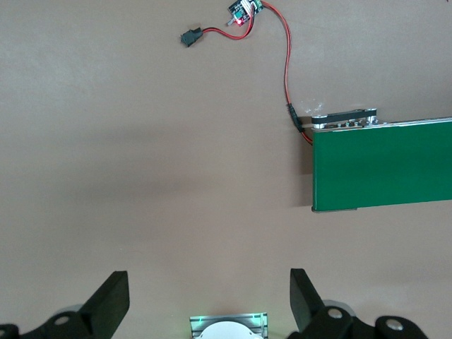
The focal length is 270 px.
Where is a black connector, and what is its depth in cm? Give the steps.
Position in the image: (188, 38)
Edges: (182, 42), (201, 29)
Apparent size = √((201 − 182)² + (42 − 29)²) = 23 px
Real size ≈ 3.8 cm
Depth = focal length × real size / apparent size = 270 × 3.8 / 23 = 44.6 cm
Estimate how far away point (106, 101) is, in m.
0.514
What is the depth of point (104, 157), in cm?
55.1
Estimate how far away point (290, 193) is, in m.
0.576
